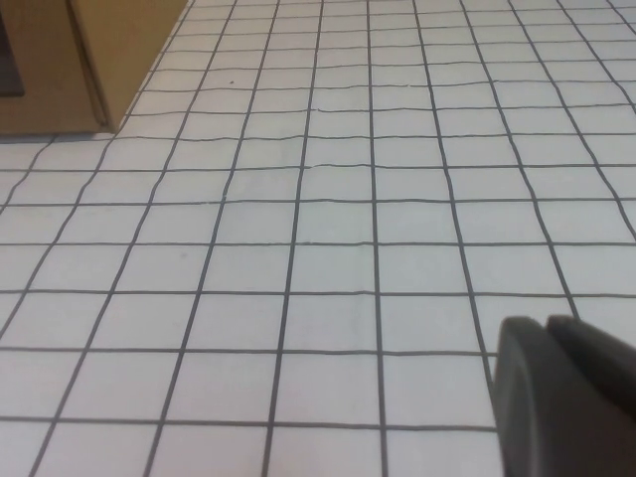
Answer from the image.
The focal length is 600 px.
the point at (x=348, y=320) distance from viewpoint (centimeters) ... 29.7
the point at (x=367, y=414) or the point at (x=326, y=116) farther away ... point at (x=326, y=116)
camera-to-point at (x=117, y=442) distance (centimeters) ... 25.4
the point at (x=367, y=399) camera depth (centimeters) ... 26.2
